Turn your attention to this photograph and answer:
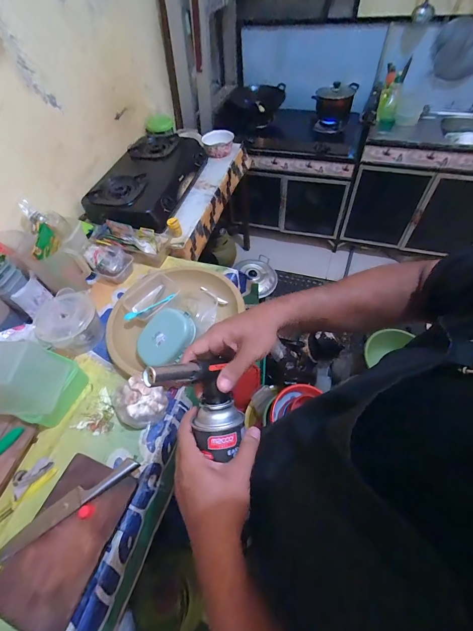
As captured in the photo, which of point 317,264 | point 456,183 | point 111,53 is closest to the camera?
point 111,53

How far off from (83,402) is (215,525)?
662mm

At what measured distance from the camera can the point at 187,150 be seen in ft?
4.156

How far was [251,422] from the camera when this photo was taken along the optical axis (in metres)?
1.277

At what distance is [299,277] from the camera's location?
1839mm

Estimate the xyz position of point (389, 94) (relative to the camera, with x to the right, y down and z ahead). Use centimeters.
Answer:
(72.9, -105.3, 137.3)

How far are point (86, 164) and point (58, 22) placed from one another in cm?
42.7

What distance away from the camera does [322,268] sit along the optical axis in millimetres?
2090

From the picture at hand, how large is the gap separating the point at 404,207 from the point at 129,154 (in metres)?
1.422

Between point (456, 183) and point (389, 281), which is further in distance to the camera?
point (456, 183)

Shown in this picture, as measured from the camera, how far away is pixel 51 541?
1.922 ft

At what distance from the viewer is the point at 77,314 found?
86.3 centimetres

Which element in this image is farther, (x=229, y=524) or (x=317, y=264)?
(x=317, y=264)

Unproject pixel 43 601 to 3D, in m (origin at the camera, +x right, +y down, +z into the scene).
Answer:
(-0.354, 0.525, 0.528)

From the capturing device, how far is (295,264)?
83.94 inches

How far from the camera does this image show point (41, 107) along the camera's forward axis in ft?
3.215

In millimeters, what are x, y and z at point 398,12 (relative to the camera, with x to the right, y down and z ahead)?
(752, -1403, 1333)

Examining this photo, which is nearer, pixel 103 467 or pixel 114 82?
pixel 103 467

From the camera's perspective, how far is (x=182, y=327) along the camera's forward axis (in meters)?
0.809

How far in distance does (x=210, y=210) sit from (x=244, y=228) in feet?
2.530

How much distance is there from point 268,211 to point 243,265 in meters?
0.467

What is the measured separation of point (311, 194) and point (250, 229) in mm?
465

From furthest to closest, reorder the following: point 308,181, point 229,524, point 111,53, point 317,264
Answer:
point 317,264 > point 308,181 > point 111,53 > point 229,524
